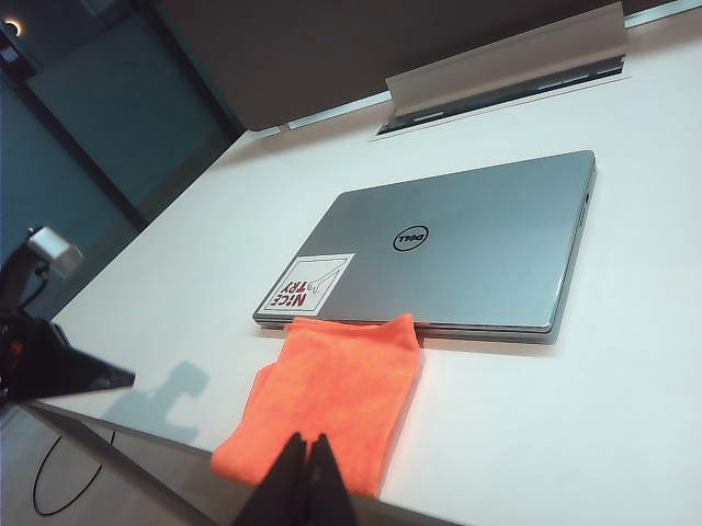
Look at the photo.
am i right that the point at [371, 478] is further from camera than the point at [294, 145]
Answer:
No
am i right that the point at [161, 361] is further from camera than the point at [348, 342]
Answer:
Yes
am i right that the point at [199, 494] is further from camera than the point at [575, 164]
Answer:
Yes
